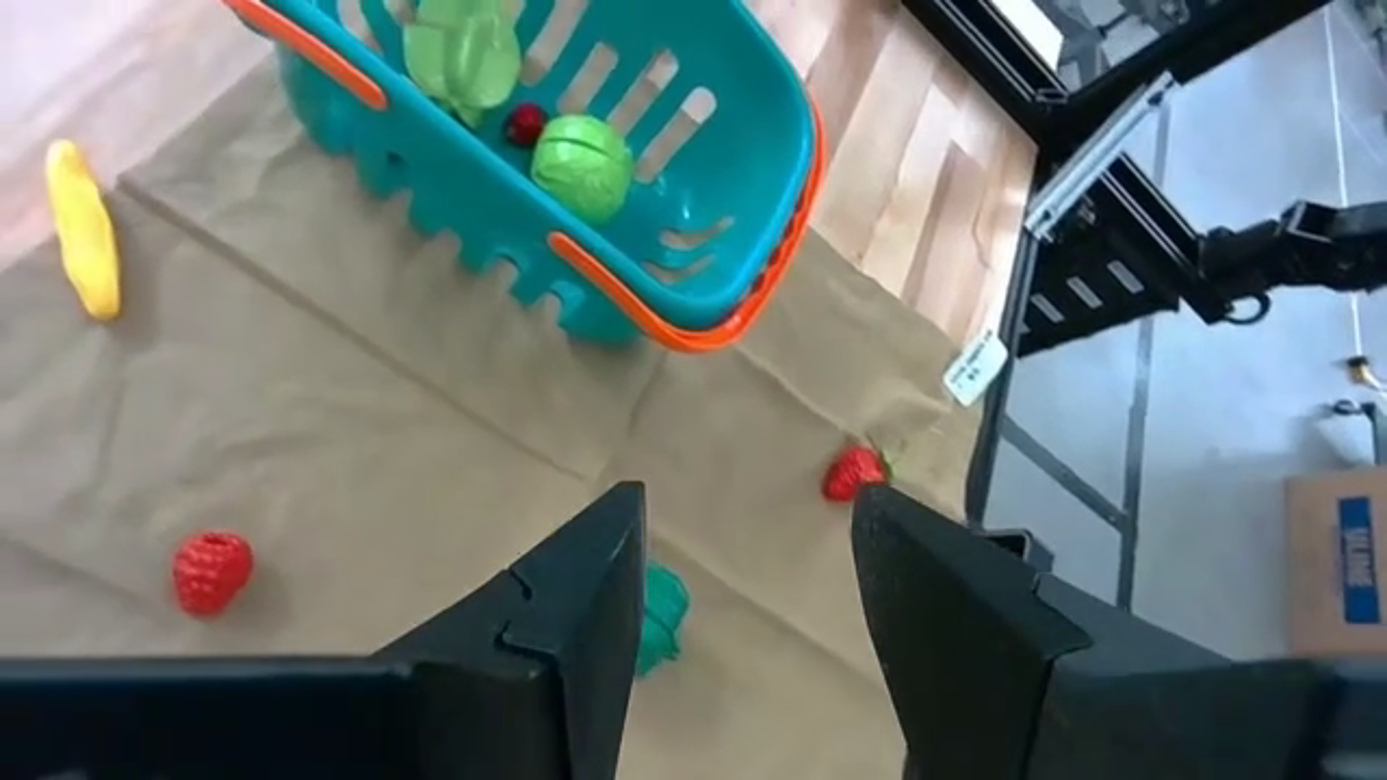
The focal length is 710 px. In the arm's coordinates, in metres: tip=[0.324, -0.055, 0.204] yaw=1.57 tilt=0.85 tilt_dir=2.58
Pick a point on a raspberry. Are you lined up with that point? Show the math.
Raspberry: pixel (211, 568)
Going straight down, the gripper lands at: (453, 595)
Offset right in the picture ≈ -0.083 m
Offset up in the picture ≈ 0.005 m
Picture right, in the arm's axes = (cos(yaw), sin(yaw)) = (cos(1.57), sin(1.57)) = (0.001, 1.000)
Picture up, in the arm's axes = (-sin(yaw), cos(yaw)) = (-1.000, 0.001)
Move = offset right * picture right + offset up * picture up = -0.083 * (0.001, 1.000) + 0.005 * (-1.000, 0.001) = (-0.005, -0.083) m
New position = tip + move = (0.324, -0.055) + (-0.005, -0.083) = (0.319, -0.138) m
Distance to move = sqrt((-0.005)^2 + (-0.083)^2) = 0.083 m
Lined up (within 0.02 m)? 0.083 >= 0.02, so no
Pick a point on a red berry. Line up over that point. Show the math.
Red berry: pixel (525, 124)
Going straight down, the gripper lands at: (453, 595)
Offset right in the picture ≈ 0.006 m
Offset up in the picture ≈ 0.225 m
Picture right, in the arm's axes = (cos(yaw), sin(yaw)) = (cos(1.57), sin(1.57)) = (0.001, 1.000)
Picture up, in the arm's axes = (-sin(yaw), cos(yaw)) = (-1.000, 0.001)
Move = offset right * picture right + offset up * picture up = 0.006 * (0.001, 1.000) + 0.225 * (-1.000, 0.001) = (-0.225, 0.006) m
New position = tip + move = (0.324, -0.055) + (-0.225, 0.006) = (0.099, -0.049) m
Distance to move = sqrt((-0.225)^2 + 0.006^2) = 0.225 m
Lined up before the move (within 0.02 m)? 0.225 >= 0.02, so no
